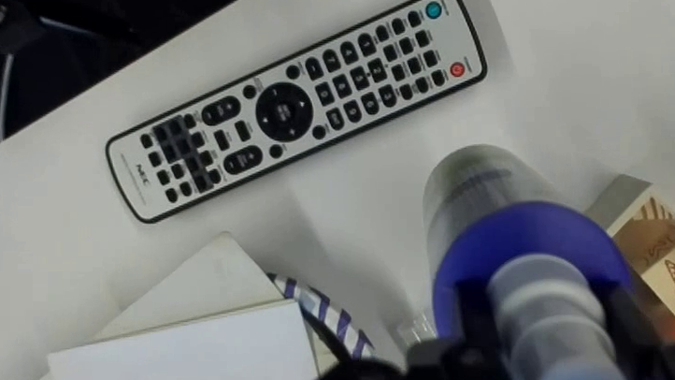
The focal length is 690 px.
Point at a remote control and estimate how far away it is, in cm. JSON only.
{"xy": [400, 60], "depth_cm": 35.1}
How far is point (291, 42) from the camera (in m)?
0.368
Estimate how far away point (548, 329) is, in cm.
14.5
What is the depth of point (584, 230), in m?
0.178
